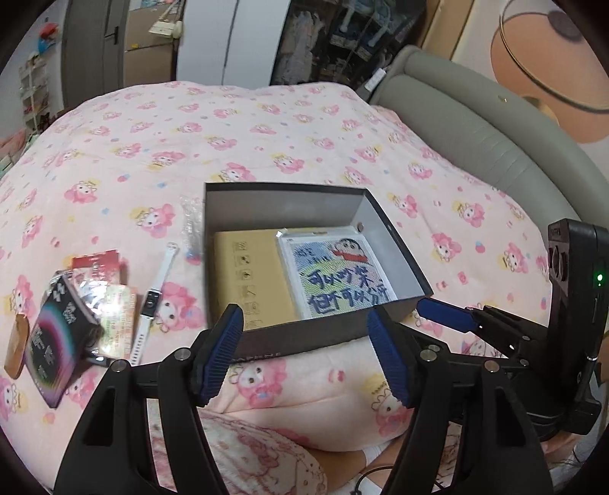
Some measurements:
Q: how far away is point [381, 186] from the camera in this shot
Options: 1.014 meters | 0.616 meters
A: 0.616 meters
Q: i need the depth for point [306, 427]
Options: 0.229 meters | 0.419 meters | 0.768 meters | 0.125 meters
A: 0.229 meters
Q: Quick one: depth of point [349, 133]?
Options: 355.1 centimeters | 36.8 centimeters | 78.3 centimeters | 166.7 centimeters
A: 78.3 centimeters
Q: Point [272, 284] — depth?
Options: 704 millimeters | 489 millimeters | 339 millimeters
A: 339 millimeters
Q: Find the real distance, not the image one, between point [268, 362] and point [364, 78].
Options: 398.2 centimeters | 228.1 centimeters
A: 228.1 centimeters
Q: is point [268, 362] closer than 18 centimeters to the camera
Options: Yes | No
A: No
